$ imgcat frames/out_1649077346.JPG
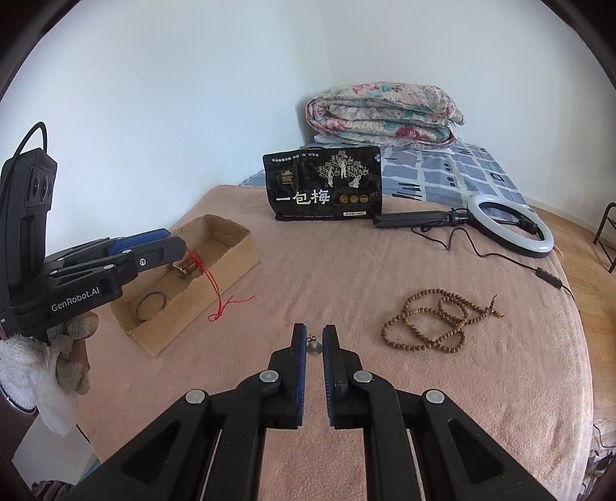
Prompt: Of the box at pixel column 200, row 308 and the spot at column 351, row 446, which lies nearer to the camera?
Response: the spot at column 351, row 446

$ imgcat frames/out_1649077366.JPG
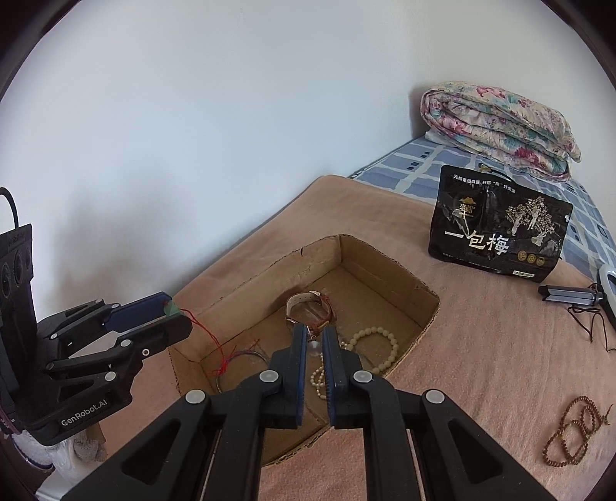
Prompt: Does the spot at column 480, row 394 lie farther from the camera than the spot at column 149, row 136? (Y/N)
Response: N

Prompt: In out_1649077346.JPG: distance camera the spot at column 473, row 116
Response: 96 cm

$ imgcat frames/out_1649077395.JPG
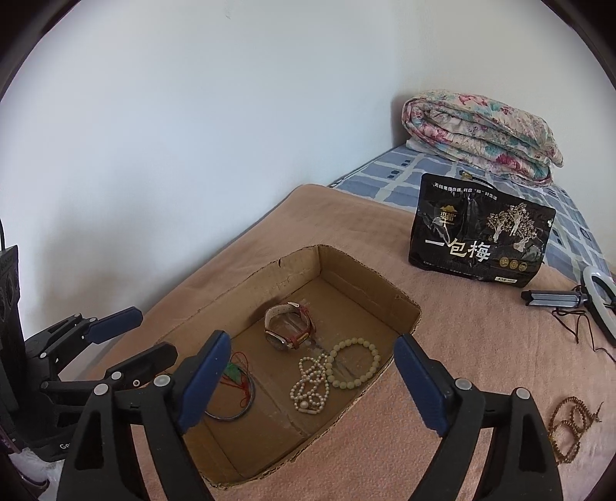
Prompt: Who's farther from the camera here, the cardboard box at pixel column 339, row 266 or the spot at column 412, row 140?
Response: the spot at column 412, row 140

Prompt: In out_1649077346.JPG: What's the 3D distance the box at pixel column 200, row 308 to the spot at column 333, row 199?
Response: 32 cm

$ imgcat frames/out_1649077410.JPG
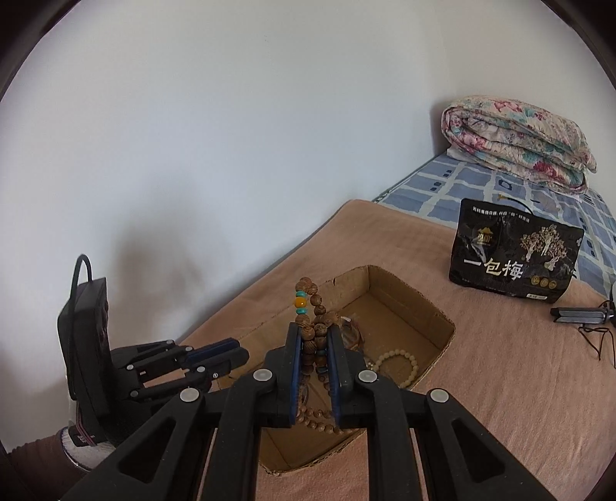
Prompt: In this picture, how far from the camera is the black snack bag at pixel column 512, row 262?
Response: 27 cm

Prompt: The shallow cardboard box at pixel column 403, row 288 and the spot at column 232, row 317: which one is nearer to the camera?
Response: the shallow cardboard box at pixel column 403, row 288

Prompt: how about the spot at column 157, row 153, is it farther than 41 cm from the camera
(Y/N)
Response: N

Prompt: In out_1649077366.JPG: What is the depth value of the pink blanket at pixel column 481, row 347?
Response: 22 cm

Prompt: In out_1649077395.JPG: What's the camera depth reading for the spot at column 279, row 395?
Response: 22 cm

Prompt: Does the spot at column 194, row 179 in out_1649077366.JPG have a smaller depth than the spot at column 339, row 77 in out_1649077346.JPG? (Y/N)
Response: Y

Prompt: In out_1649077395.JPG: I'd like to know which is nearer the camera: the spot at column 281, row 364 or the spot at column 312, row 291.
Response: the spot at column 281, row 364

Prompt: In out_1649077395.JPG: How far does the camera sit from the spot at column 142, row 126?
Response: 22 cm

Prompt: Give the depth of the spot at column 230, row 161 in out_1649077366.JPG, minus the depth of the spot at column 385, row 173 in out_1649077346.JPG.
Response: -35 cm

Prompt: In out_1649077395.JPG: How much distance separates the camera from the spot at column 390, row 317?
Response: 27 cm

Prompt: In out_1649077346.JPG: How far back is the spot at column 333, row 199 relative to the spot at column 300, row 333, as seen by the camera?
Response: 35 cm

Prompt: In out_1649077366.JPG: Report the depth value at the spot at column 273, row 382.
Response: 7 cm

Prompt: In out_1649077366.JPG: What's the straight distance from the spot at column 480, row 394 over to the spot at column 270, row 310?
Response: 28 cm

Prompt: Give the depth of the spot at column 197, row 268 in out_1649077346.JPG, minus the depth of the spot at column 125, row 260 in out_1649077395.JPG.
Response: 13 cm

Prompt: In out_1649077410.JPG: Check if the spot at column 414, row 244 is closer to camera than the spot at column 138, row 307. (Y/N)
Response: N

